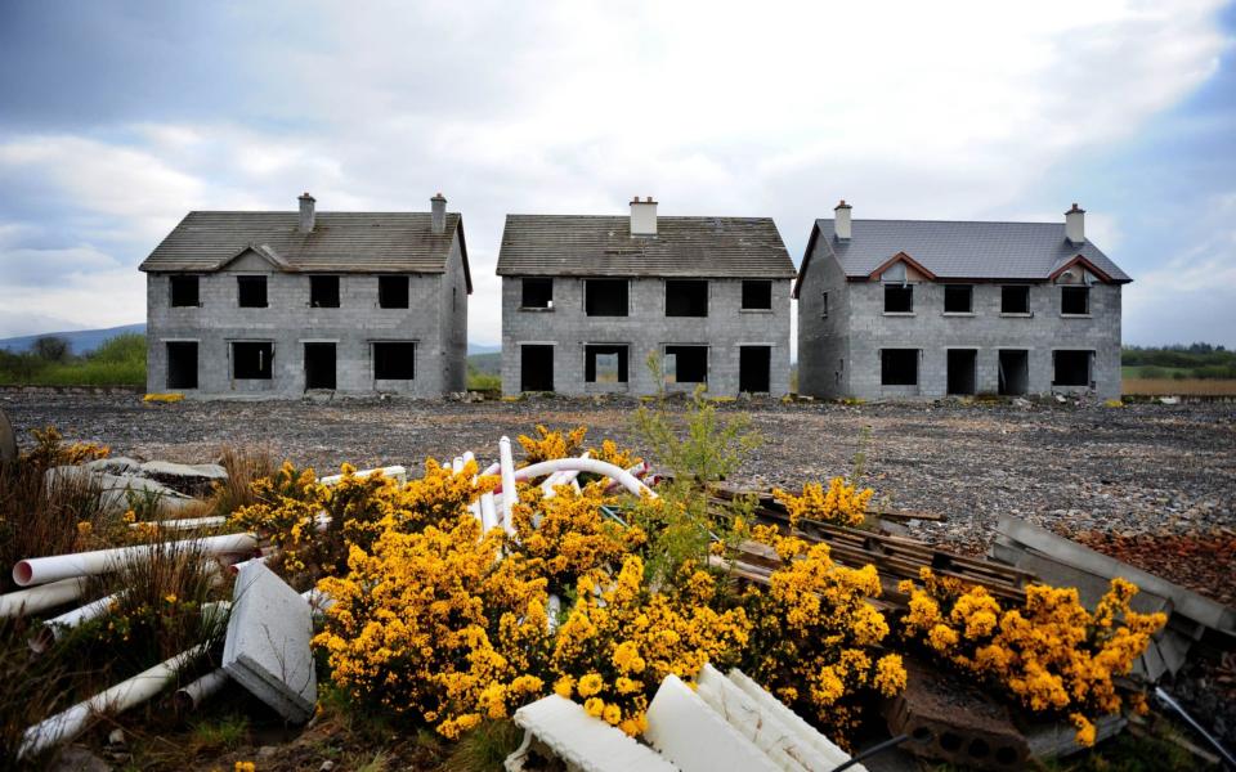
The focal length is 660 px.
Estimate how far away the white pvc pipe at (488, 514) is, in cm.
511.3
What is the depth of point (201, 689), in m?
3.06
